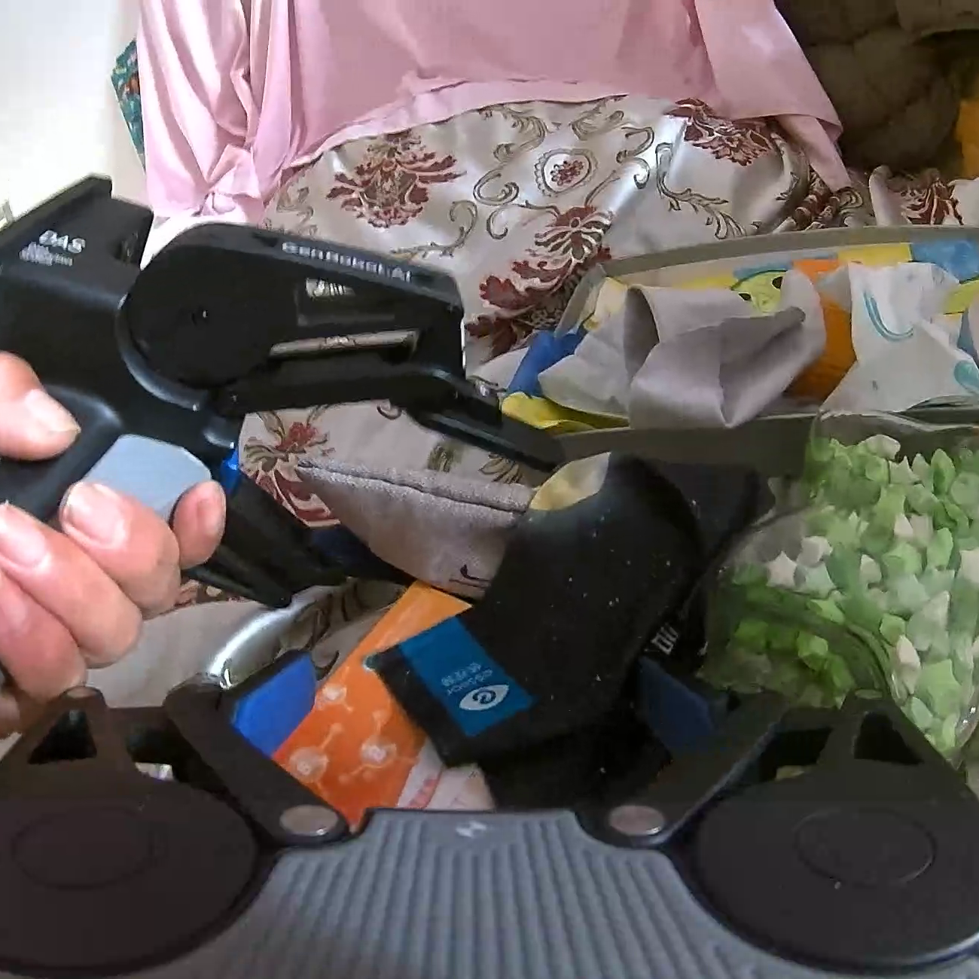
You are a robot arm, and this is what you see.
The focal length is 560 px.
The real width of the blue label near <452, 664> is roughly 0.8 inches.
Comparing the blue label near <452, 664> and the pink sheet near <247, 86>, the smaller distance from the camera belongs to the blue label.
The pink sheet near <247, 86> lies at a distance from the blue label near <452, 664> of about 41.2 inches.
